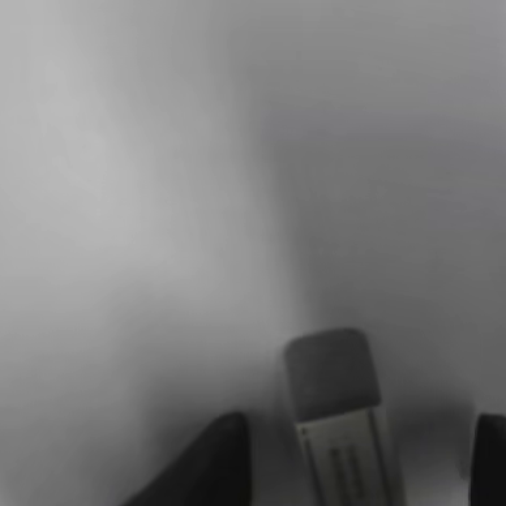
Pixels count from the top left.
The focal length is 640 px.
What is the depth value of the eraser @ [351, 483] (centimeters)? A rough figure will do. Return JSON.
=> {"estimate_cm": 12}
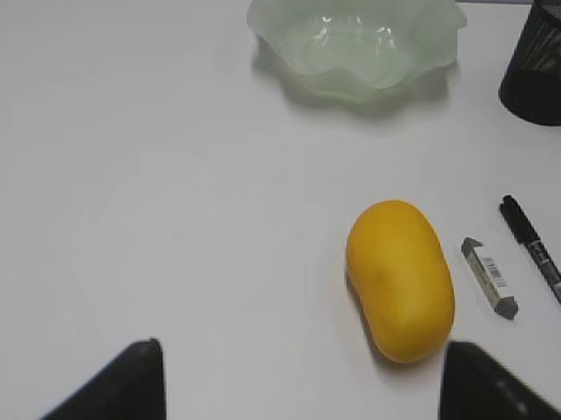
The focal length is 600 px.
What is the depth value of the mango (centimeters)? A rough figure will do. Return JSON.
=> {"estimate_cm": 38}
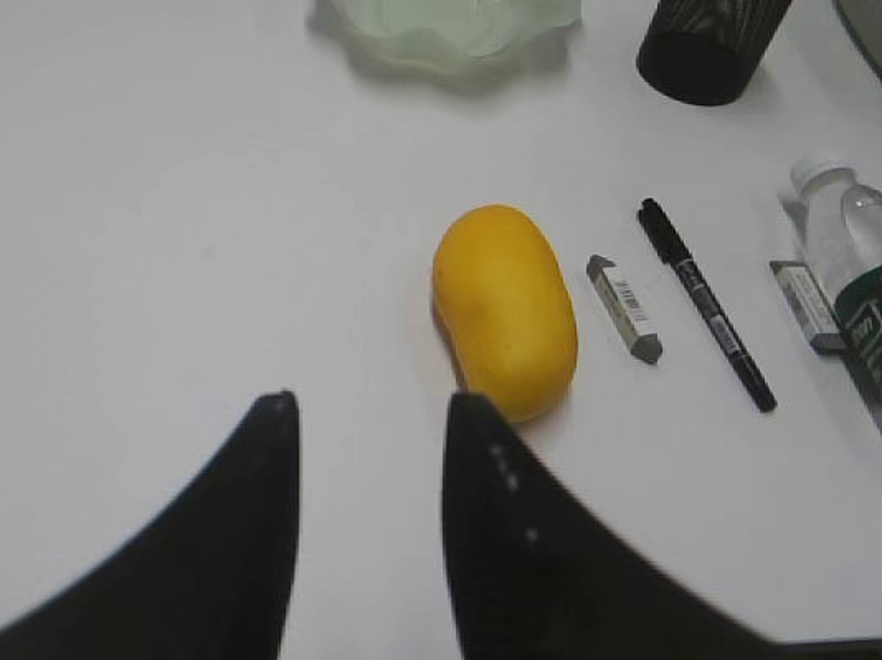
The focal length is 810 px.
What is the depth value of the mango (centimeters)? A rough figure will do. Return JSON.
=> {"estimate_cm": 38}
